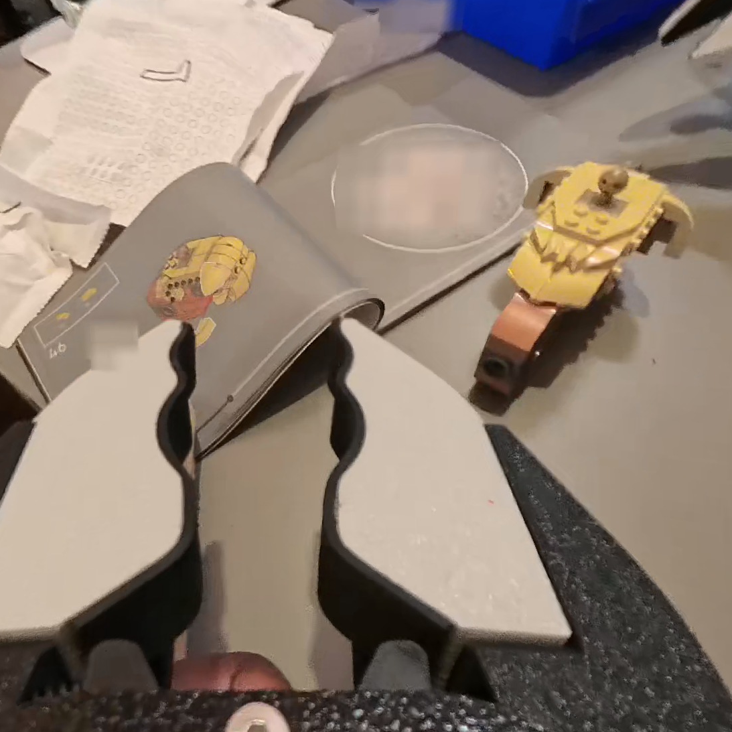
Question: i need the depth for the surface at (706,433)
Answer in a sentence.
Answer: I'd say 24.5 cm.

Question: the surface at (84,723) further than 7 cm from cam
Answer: no

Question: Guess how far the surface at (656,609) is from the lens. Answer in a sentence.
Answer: Its depth is about 7.2 cm.

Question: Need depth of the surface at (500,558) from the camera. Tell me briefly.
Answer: About 7.4 cm.

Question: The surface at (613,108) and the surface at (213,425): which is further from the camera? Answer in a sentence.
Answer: The surface at (613,108), it's more distant.

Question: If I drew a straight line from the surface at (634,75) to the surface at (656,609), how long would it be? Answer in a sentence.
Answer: They're about 39.2 cm apart.

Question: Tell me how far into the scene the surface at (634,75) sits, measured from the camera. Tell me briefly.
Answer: Roughly 37.8 cm from the viewpoint.

